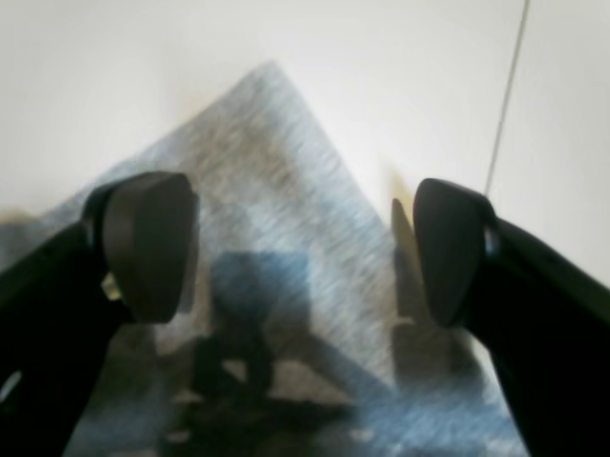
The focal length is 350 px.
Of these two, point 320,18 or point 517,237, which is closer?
point 517,237

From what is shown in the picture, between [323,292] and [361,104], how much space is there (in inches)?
3.11

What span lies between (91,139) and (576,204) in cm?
20.4

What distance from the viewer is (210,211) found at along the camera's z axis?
13.9 centimetres

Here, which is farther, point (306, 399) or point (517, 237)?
point (306, 399)

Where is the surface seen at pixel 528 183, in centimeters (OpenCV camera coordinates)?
(9.5, -1.9, 14.9)

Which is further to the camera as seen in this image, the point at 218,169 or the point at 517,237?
the point at 218,169

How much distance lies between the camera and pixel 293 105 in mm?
143

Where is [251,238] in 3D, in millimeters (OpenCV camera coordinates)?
(-21, 4, 139)

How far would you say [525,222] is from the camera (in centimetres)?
14.8

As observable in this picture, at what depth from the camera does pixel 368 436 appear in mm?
136

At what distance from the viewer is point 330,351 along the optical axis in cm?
13.7

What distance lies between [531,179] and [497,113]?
3.1 centimetres

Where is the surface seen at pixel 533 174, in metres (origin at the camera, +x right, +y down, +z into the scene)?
(0.097, -0.023, 0.149)

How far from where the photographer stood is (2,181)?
0.137m

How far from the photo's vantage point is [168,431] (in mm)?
133

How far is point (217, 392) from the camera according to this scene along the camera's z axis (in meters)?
0.135

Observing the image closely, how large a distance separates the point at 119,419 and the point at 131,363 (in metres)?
0.022

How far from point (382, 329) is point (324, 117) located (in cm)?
8.9

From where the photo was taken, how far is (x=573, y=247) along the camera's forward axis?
0.148 m

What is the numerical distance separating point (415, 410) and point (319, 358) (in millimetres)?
43
